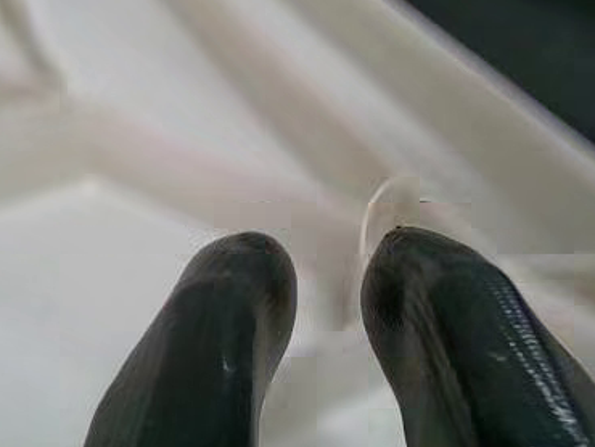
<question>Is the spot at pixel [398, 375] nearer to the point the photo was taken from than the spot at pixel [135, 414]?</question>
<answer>nope</answer>
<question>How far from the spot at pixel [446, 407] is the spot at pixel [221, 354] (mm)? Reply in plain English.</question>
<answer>Going straight from the spot at pixel [221, 354] to the spot at pixel [446, 407] covers 23 mm.</answer>
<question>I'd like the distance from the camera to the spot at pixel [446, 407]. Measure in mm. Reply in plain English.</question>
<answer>Looking through the camera, the spot at pixel [446, 407] is about 66 mm away.</answer>
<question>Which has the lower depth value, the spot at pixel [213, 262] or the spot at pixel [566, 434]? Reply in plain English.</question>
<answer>Out of the spot at pixel [213, 262] and the spot at pixel [566, 434], closest to the camera is the spot at pixel [566, 434].</answer>
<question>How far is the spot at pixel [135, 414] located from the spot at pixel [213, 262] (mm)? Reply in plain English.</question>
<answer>The real-world distance between the spot at pixel [135, 414] and the spot at pixel [213, 262] is approximately 27 mm.</answer>
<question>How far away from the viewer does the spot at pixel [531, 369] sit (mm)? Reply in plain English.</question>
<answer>Along the camera's viewing axis, the spot at pixel [531, 369] is 62 mm out.</answer>
